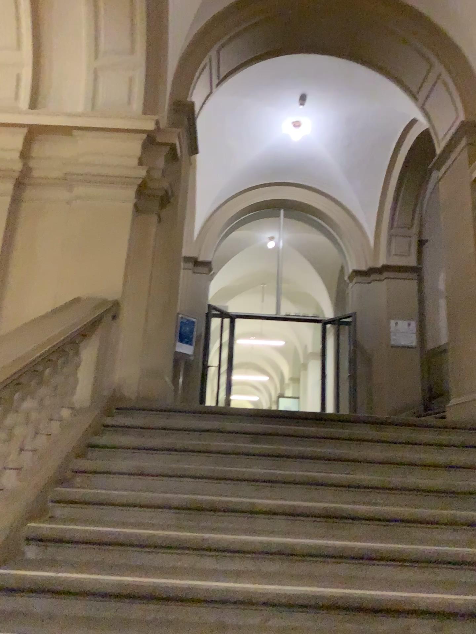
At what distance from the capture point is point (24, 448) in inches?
114

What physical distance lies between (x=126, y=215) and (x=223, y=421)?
199cm

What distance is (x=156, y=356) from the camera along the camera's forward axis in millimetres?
4883

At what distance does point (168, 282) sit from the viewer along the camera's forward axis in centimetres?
500

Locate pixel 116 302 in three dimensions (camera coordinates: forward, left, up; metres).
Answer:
(4.47, 1.04, 0.11)

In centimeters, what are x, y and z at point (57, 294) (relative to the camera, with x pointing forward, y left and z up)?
(455, 157, 18)

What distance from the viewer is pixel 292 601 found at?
2350mm

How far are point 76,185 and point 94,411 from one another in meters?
2.05

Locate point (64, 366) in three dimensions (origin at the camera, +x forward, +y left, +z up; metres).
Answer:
(3.54, 1.17, -0.34)

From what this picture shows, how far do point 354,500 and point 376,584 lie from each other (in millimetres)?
733

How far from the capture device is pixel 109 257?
4570mm

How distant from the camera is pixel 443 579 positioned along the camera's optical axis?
2469 mm

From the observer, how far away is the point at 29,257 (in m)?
4.67

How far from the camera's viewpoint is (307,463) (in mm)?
3523

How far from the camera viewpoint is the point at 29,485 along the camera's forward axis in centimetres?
287
